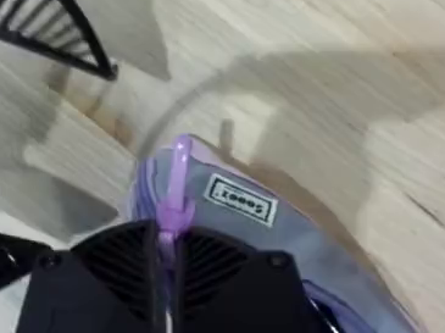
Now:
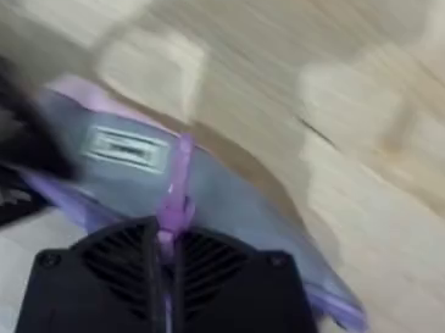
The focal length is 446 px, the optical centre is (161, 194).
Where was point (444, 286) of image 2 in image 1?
out of view
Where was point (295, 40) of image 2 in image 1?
[411, 121]
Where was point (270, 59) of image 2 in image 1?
[383, 137]
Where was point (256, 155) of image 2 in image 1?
[360, 230]
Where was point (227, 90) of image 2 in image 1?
[335, 163]
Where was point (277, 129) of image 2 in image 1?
[385, 206]
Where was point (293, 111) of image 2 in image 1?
[403, 190]
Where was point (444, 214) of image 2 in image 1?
out of view
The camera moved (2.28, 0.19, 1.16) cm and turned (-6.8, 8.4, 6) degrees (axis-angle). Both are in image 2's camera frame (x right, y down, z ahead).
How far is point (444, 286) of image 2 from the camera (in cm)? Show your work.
In image 1: out of view, so can't triangulate
Depth ≈ 31.0 cm
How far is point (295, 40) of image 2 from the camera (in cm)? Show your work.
In image 1: (411, 121)
Lens distortion: small
Corrected for the turn = (411, 121) rotated by (6.8, -8.4, -6) degrees = (326, 50)
Shift in x = 326 − 295 = 31 px
Pixels from centre = 326 − 161 = 165 px
Depth = (focal length × move right − pixels from centre × move ahead) ÷ shift = (446 × 2.28 − 165 × 1.16) ÷ 31 = (1016.88 − 191.4) ÷ 31 = 825.48 ÷ 31 = 26.6 cm
